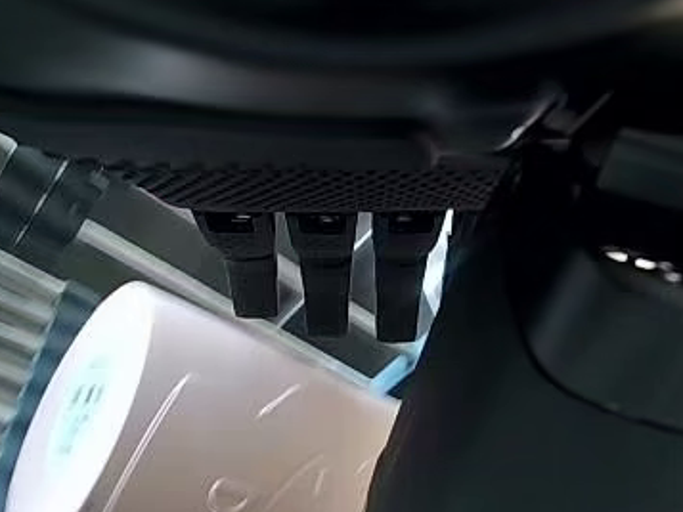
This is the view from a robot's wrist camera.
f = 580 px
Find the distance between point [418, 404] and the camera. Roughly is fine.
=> 7 cm
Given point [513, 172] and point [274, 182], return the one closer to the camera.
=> point [513, 172]
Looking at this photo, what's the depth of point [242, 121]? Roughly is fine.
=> 6 cm
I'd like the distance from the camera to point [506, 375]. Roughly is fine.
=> 6 cm
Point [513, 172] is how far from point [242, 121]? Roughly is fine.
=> 3 cm
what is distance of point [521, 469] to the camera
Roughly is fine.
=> 6 cm
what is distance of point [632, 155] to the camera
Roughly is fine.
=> 6 cm
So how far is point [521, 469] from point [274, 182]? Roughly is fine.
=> 5 cm
